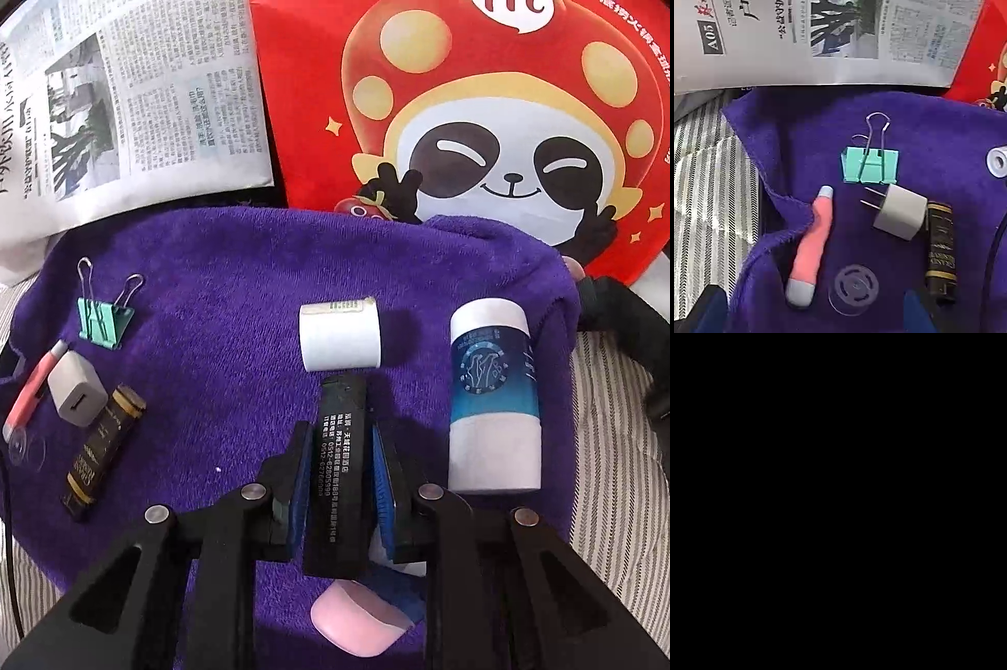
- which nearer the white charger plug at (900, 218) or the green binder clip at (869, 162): the white charger plug
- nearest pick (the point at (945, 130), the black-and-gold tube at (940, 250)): the black-and-gold tube at (940, 250)
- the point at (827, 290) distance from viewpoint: 18 centimeters
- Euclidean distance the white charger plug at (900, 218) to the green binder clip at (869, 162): 5 centimeters
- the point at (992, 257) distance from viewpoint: 22 centimeters
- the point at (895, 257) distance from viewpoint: 21 centimeters
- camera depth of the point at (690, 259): 18 centimeters
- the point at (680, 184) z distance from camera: 22 centimeters
